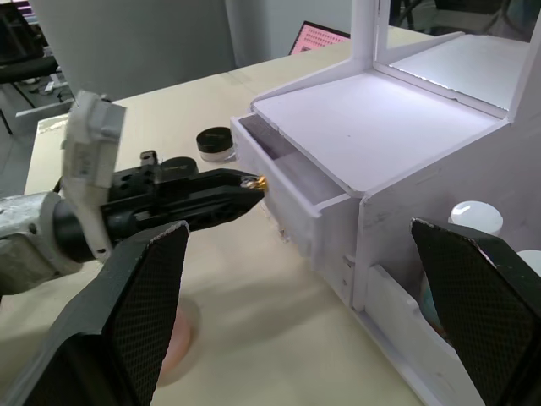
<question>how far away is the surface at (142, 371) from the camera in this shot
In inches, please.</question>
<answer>About 2.7in.</answer>
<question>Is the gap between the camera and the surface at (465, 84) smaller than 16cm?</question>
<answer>No</answer>
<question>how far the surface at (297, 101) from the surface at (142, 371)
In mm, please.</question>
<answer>That's roughly 250mm.</answer>
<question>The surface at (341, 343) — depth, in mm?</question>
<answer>Maybe 238mm.</answer>
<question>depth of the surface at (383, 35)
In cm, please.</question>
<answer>Depth: 30.8cm.</answer>
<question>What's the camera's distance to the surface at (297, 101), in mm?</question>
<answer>It's 282mm away.</answer>
